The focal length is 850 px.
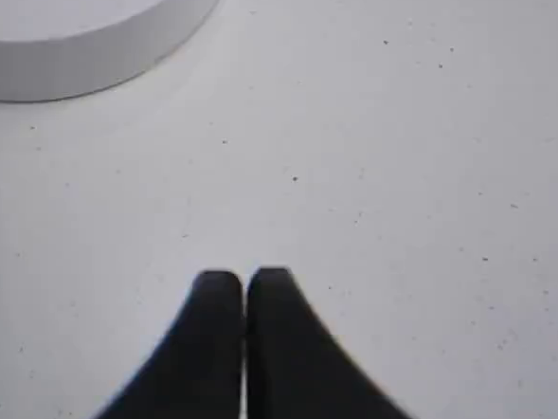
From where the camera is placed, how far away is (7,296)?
251 mm

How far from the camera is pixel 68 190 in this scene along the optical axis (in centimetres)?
26.9

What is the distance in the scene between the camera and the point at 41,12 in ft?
0.854

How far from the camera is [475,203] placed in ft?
0.935

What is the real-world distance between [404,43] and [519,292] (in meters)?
0.099

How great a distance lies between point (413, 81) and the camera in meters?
0.305

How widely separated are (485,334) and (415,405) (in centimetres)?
3.2

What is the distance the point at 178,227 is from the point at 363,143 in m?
0.070

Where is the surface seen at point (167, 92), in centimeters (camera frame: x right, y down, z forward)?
(-3.9, -4.0, 29.1)

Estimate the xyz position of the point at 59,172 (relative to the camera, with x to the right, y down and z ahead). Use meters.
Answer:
(-0.071, -0.012, 0.272)

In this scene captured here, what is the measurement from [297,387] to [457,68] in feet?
0.796

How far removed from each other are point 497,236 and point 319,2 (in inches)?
4.28

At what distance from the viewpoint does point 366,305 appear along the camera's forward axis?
0.264 metres

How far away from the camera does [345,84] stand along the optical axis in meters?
0.301

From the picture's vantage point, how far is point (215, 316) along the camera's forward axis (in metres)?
0.101

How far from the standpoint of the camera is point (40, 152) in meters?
0.274

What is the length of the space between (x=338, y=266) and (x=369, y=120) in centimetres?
5.7

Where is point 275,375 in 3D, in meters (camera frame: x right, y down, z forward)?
(0.000, 0.017, 0.088)
